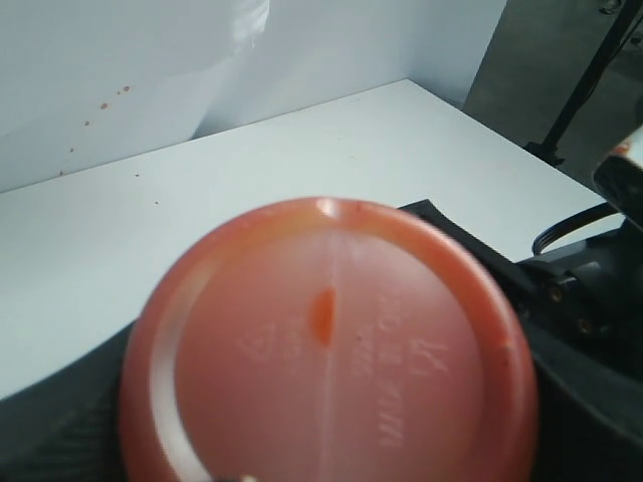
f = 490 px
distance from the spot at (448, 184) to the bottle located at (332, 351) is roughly 0.630 metres
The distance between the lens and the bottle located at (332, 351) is 0.084 metres.
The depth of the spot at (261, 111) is 0.710 metres.
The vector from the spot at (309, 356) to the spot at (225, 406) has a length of 0.015 metres.
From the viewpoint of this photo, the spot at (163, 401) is 0.077 metres away.
